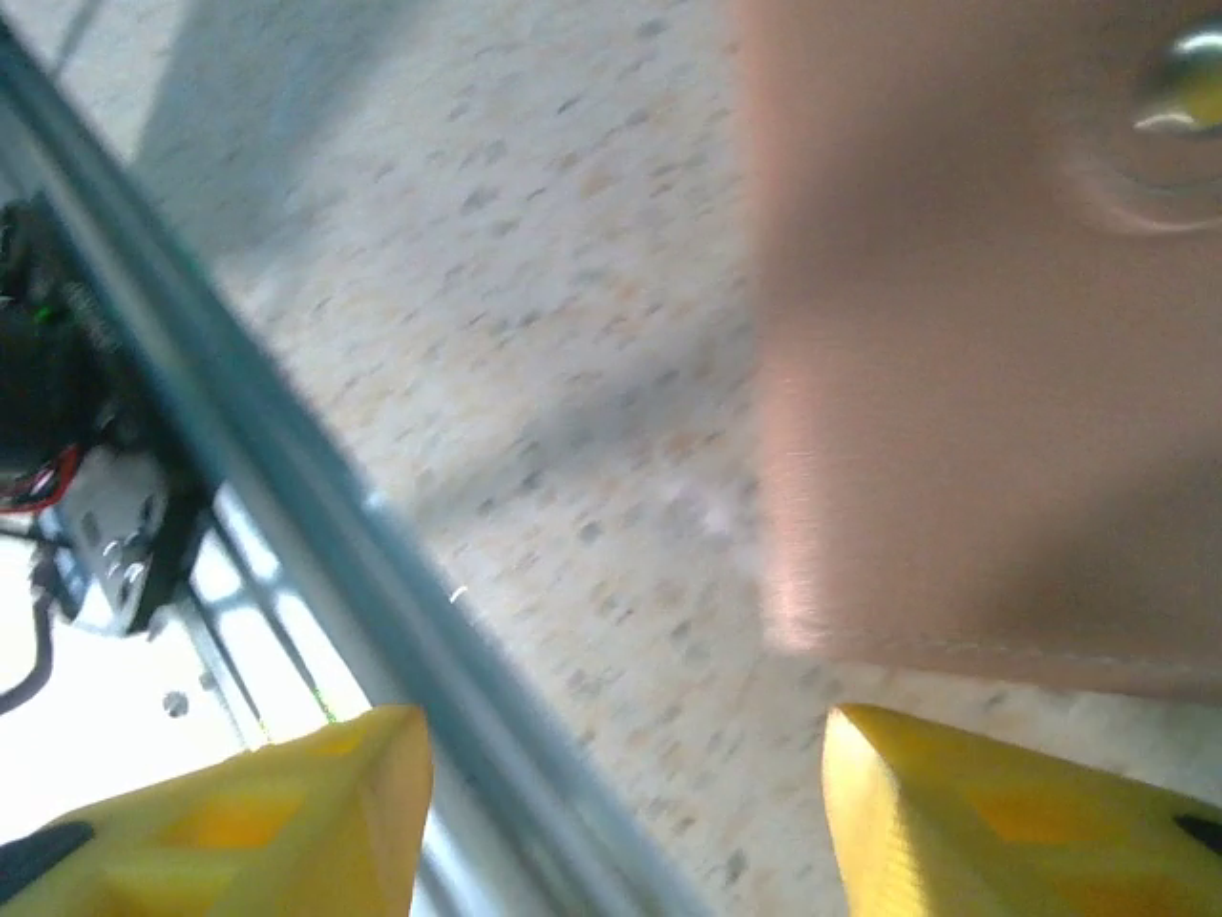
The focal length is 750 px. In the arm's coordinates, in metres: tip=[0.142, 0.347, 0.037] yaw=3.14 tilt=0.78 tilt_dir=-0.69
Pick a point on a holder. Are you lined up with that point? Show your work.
Holder: pixel (955, 344)
Spot straight below the gripper: (737, 689)
Gap right in the picture ≈ 0.033 m
Gap up in the picture ≈ 0.050 m
Picture right, in the arm's axes = (cos(yaw), sin(yaw)) = (cos(3.14), sin(3.14)) = (-1.000, 0.002)
Picture up, in the arm's axes = (-sin(yaw), cos(yaw)) = (-0.002, -1.000)
Move = gap right × picture right + gap up × picture up = 0.033 × (-1.000, 0.002) + 0.050 × (-0.002, -1.000) = (-0.033, -0.050) m
New position = tip + move = (0.142, 0.347) + (-0.033, -0.050) = (0.109, 0.297) m
Distance to move = √((-0.033)² + (-0.050)²) = 0.060 m
Lined up (within 0.02 m)? 0.060 ≥ 0.02, so no
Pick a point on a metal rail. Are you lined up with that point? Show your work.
Metal rail: pixel (382, 554)
Spot straight below the gripper: (737, 689)
Gap right in the picture ≈ -0.095 m
Gap up in the picture ≈ 0.016 m
Picture right, in the arm's axes = (cos(yaw), sin(yaw)) = (cos(3.14), sin(3.14)) = (-1.000, 0.002)
Picture up, in the arm's axes = (-sin(yaw), cos(yaw)) = (-0.002, -1.000)
Move = gap right × picture right + gap up × picture up = -0.095 × (-1.000, 0.002) + 0.016 × (-0.002, -1.000) = (0.095, -0.016) m
New position = tip + move = (0.142, 0.347) + (0.095, -0.016) = (0.237, 0.331) m
Distance to move = √(0.095² + (-0.016)²) = 0.096 m
Lined up (within 0.02 m)? 0.096 ≥ 0.02, so no
